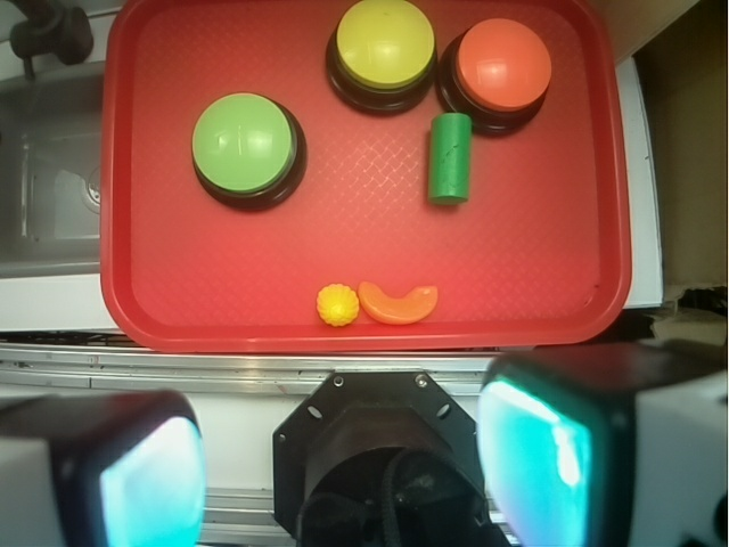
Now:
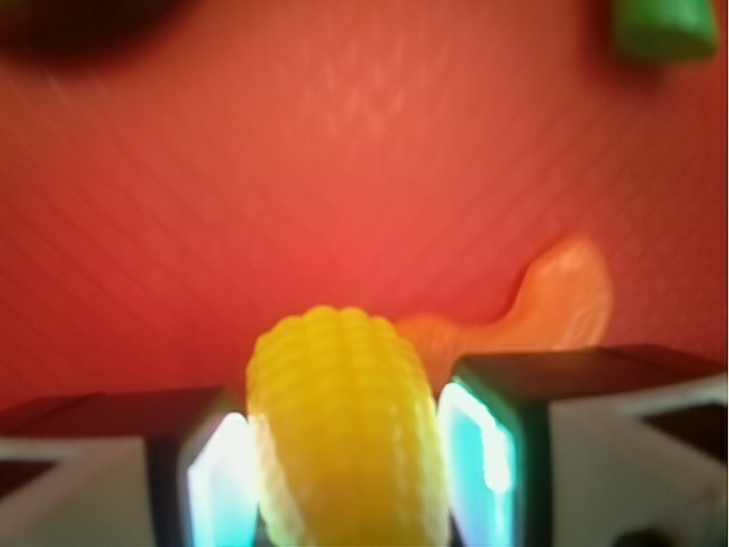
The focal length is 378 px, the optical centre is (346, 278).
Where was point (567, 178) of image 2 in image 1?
[420, 246]
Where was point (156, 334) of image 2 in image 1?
[277, 300]
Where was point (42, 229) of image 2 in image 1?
[241, 263]
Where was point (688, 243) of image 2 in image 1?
[477, 269]
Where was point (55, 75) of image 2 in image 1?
[249, 214]
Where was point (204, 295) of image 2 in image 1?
[294, 286]
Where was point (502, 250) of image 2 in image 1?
[397, 272]
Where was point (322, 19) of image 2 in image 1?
[335, 199]
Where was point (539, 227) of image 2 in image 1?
[410, 263]
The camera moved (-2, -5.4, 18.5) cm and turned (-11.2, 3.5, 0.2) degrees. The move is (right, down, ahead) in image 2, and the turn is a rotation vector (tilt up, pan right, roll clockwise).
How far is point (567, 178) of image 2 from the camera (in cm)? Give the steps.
In image 1: (420, 246)
Lens distortion: too large to triangulate
Depth ≈ 9.9 cm
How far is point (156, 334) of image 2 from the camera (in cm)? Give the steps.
In image 1: (277, 300)
Lens distortion: small
With the camera's turn undone = (277, 300) rotated by (11.2, -3.5, -0.2) degrees = (252, 226)
Shift in y = 226 − 334 = -108 px
Pixels from centre = 226 − 278 = -52 px
Depth = (focal length × move down − pixels from centre × move ahead) ÷ shift = (378 × (-5.4) − (-52) × 18.5) ÷ (-108) = (-2041.2 − (-962)) ÷ (-108) = -1079.2 ÷ (-108) = 10.0 cm
